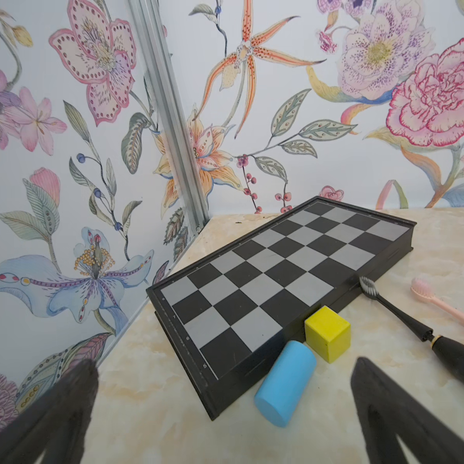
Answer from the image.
Along the gripper's pointing direction, would the blue cylinder lie beyond a 3 cm advance? Yes or no?
Yes.
How far must I translate sideways so my jaws align with the blue cylinder?
Right: 4.7 cm.
How far must I push the gripper forward so the fingertips line up with the yellow cube?
10.3 cm.
Left or right: which way must the jaws travel to line up with the yellow cube?
Right.
Up or down, and how much, to bring the fingers in line with the blue cylinder in the wrist camera picture?
Down: 10.8 cm.
